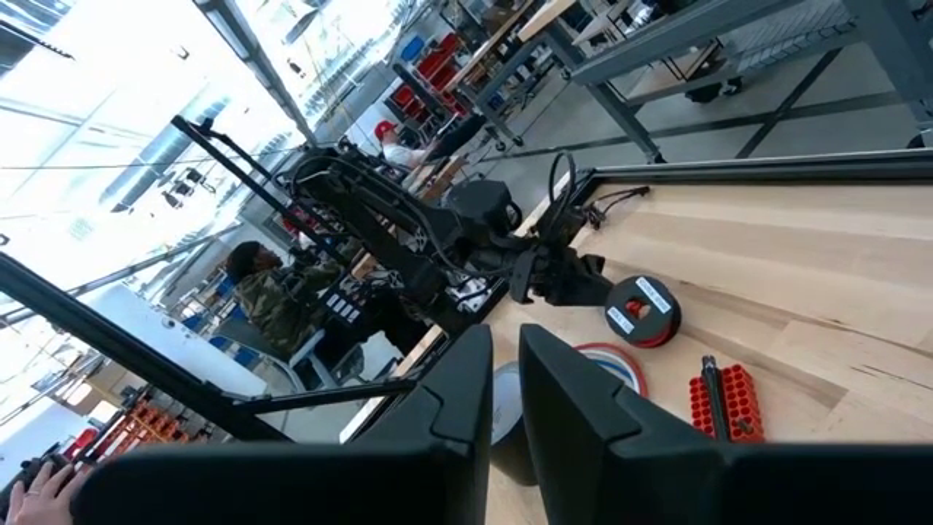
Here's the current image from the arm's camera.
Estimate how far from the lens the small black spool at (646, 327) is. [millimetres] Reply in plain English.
The depth is 475 millimeters.
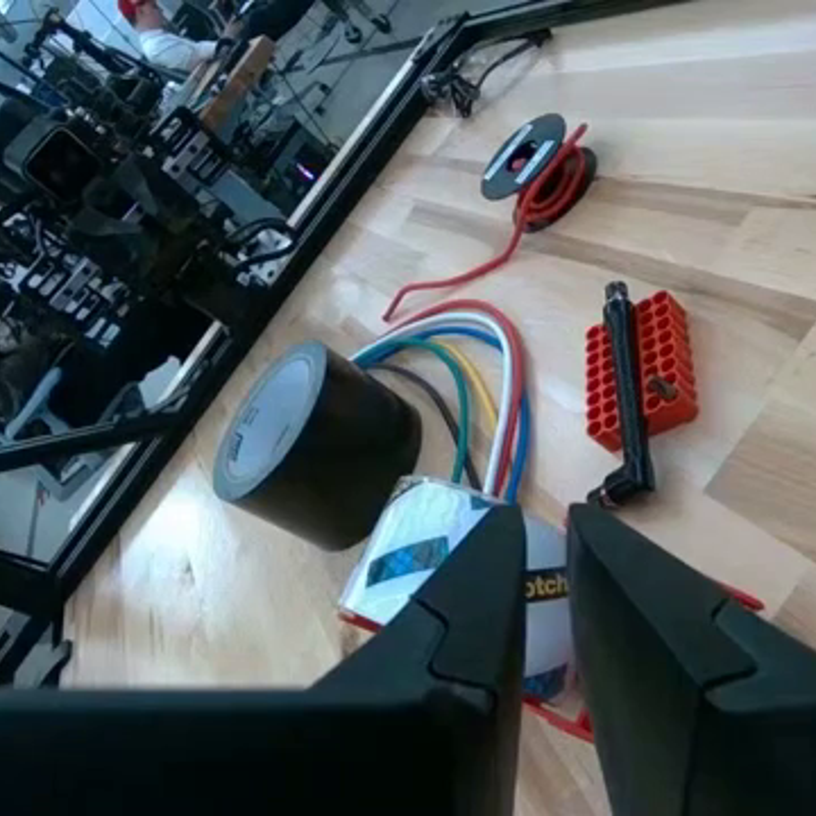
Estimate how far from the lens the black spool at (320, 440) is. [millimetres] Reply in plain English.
The depth is 384 millimeters.
